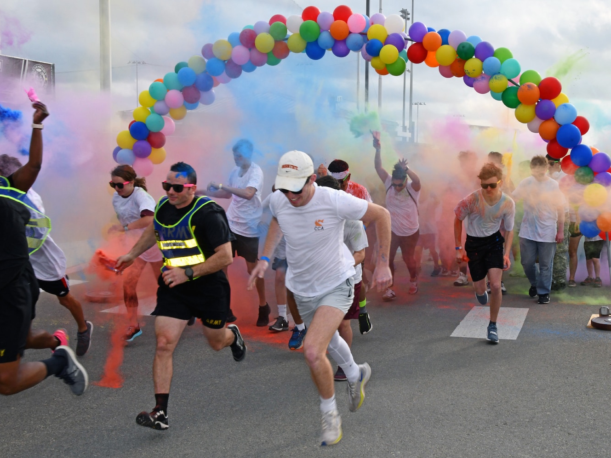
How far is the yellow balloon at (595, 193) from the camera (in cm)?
719.5
